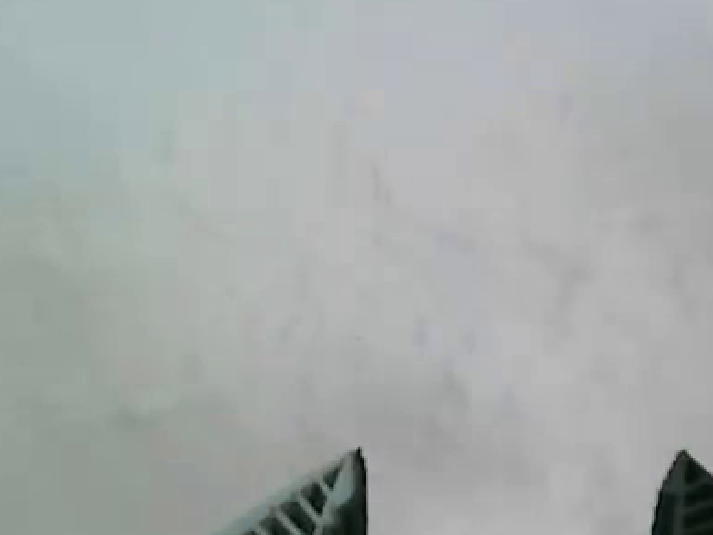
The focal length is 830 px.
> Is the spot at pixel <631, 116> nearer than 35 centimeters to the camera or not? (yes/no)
Yes.
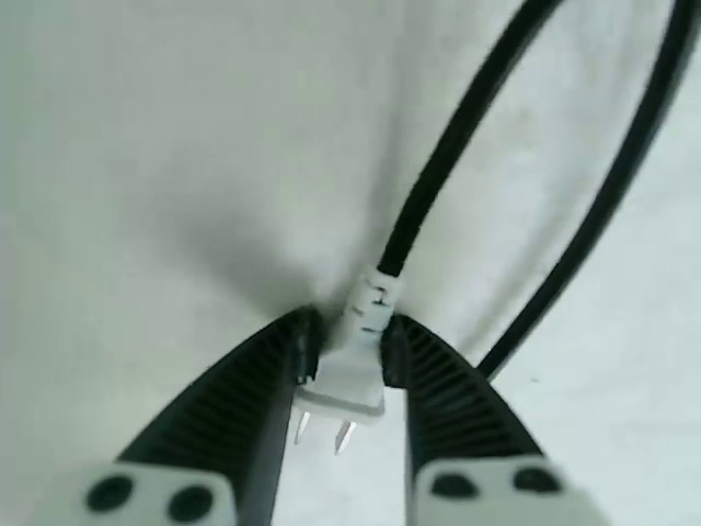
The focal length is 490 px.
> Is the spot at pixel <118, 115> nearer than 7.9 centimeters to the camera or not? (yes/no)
No.
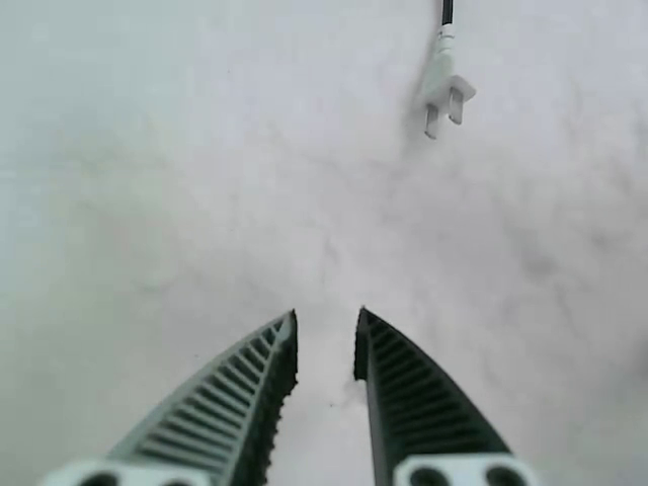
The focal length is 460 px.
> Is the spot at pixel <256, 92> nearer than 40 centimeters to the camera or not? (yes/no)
Yes.
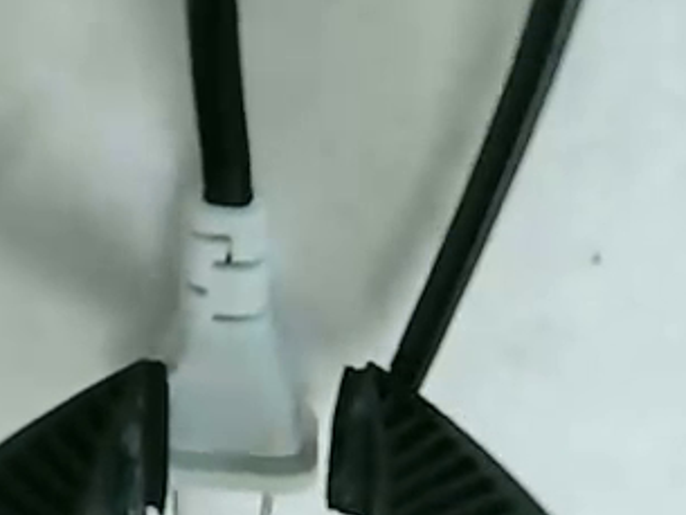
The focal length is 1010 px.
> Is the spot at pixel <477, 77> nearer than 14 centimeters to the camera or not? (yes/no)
Yes.
